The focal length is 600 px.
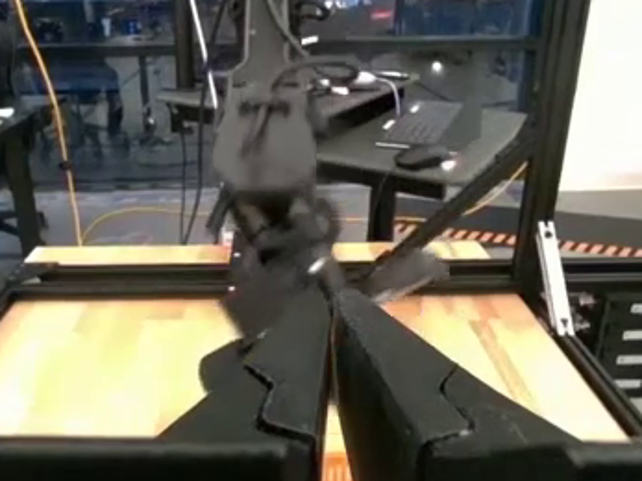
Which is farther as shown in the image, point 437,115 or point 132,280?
point 437,115

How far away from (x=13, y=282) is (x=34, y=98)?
1.826 meters

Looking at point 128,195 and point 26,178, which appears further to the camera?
point 128,195

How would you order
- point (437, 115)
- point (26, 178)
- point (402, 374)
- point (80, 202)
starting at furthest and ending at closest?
point (80, 202) → point (26, 178) → point (437, 115) → point (402, 374)

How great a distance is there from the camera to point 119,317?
0.774 m

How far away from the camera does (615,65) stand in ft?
11.006

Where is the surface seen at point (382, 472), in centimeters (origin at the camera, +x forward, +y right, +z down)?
(7.6, 0.7, 2.8)

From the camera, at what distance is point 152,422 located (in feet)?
1.973

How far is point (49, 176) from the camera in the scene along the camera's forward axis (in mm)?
3346

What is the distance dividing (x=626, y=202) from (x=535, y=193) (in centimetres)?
303.1

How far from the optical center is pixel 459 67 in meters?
3.526

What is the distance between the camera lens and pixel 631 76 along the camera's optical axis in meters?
3.388

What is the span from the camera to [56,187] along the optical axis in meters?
3.379

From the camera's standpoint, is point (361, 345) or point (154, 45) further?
point (154, 45)

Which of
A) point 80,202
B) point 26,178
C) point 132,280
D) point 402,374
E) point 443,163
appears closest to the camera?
point 402,374

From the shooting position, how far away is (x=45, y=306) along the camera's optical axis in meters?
0.792

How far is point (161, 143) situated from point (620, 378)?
3.107 meters

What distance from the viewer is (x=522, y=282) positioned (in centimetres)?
84.1

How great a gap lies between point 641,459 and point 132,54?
367.3cm

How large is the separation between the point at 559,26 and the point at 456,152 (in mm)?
542

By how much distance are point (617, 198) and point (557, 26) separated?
10.348 feet

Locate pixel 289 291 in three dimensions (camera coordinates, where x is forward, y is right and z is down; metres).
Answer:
(0.387, -0.021, 0.032)

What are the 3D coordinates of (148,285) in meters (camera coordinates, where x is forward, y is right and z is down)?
(0.839, -0.246, 0.064)
